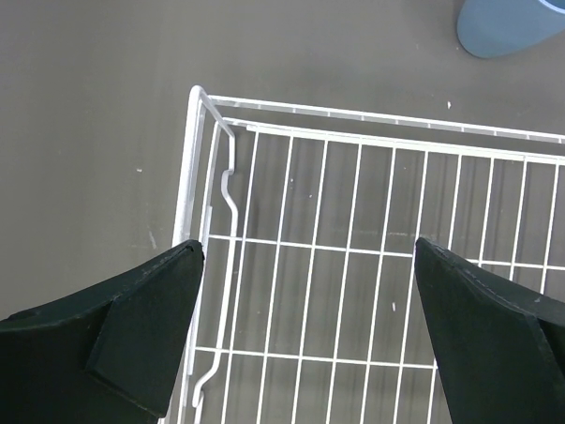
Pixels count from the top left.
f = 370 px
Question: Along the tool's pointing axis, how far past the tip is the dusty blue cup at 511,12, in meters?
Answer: 0.18m

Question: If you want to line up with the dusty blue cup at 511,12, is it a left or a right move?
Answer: right

